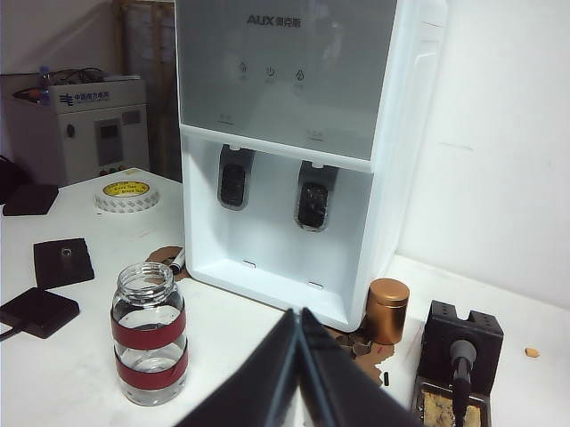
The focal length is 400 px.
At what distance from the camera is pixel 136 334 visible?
1.119 feet

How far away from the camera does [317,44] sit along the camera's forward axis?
360 millimetres

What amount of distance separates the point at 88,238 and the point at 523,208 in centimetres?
64.8

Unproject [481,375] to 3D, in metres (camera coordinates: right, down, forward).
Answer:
(0.185, 0.158, 0.393)

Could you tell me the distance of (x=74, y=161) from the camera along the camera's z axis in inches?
69.28

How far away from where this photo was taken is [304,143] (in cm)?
39.8

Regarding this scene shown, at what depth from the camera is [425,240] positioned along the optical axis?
2.099 feet

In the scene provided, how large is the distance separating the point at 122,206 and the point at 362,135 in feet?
1.684

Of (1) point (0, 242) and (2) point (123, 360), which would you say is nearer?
(2) point (123, 360)

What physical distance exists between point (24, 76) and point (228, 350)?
6.397ft

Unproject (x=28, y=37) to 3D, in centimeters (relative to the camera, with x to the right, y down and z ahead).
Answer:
(-118.2, -79.3, 183.3)

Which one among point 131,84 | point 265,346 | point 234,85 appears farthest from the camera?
point 131,84

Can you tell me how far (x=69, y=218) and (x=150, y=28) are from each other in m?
1.627

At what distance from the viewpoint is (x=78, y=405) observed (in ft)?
1.227

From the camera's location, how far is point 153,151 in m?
2.257

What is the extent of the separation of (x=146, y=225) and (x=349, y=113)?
1.503 feet

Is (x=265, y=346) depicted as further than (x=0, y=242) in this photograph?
No

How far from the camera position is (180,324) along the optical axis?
0.366m

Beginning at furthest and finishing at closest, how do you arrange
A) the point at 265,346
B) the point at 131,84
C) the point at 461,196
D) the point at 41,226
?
1. the point at 131,84
2. the point at 41,226
3. the point at 461,196
4. the point at 265,346

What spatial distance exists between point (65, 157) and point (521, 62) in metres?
1.737

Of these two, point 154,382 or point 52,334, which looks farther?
point 52,334

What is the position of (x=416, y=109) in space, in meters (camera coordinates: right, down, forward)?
(0.148, -0.121, 0.477)

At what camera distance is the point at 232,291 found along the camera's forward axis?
1.766 feet
